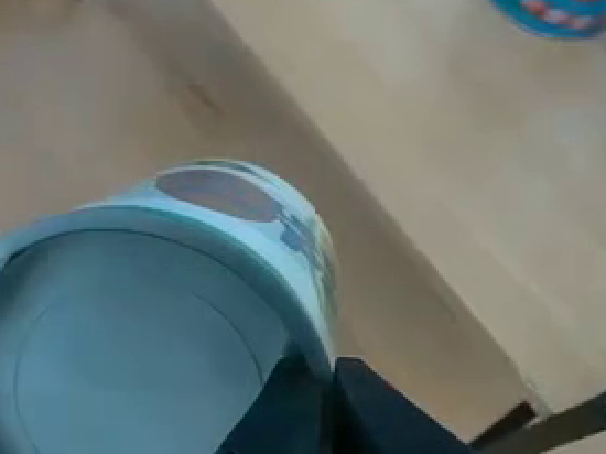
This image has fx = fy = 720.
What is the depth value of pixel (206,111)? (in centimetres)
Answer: It's about 47.1 centimetres away.
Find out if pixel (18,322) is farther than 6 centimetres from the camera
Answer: Yes
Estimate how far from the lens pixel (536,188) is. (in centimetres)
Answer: The depth is 29.6 centimetres.
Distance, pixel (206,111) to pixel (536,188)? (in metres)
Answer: It comes to 0.243 metres.
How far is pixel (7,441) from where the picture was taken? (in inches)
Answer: Approximately 4.4 inches.
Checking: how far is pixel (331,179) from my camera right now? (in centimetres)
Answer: Roughly 45.6 centimetres.
